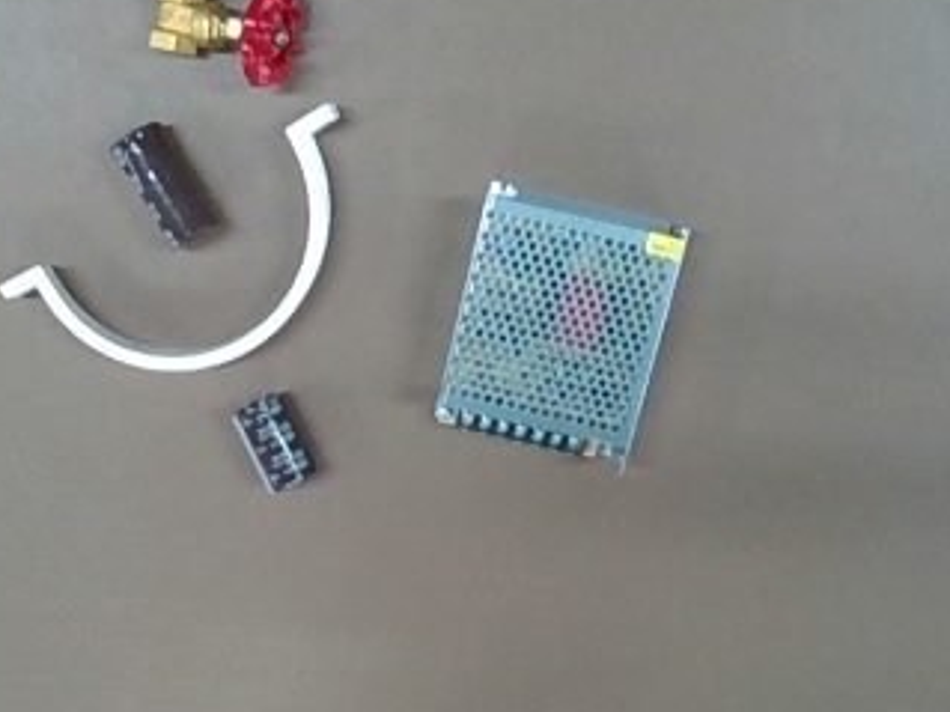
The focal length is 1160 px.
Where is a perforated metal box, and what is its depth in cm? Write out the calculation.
Pixel: (570, 278)
Endpoints: (529, 442), (590, 206)
Size in the image = sqrt((590 - 529)^2 + (442 - 206)^2) = 244 px
Actual size: about 12.4 cm
Distance from the camera = focal length * actual size / size in the image = 1160 * 12.4 / 244 = 59.0 cm
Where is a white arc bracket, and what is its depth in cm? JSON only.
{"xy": [40, 278], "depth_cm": 59.8}
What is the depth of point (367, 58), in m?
0.594
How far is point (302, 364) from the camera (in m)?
0.625
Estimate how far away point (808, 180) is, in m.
0.597
